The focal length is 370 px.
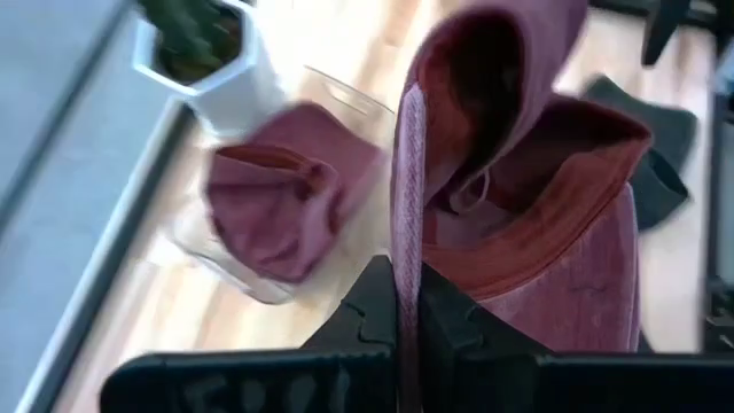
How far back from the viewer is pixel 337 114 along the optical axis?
1.824 feet

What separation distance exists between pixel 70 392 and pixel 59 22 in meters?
2.08

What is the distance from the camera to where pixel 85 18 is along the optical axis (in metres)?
1.78

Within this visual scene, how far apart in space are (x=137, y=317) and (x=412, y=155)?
522mm

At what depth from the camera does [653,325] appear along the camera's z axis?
461 mm

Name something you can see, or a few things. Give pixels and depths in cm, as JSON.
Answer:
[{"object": "maroon hat", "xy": [410, 246], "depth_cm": 8.8}]

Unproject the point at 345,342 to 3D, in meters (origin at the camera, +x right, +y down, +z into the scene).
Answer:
(-0.004, 0.022, 0.061)

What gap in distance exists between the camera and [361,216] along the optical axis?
1.685 ft

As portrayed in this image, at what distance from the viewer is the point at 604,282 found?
0.592ft

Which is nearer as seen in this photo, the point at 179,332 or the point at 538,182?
the point at 538,182

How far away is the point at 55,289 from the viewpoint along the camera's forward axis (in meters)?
1.37

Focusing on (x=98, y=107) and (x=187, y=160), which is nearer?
(x=187, y=160)

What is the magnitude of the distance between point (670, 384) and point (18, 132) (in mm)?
2217

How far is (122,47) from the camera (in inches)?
67.87

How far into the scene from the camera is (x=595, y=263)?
0.18m

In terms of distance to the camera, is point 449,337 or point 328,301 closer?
point 449,337

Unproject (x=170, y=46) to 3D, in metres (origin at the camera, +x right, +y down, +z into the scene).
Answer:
(-0.218, -0.178, 0.401)

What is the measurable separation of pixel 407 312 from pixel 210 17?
0.42 m
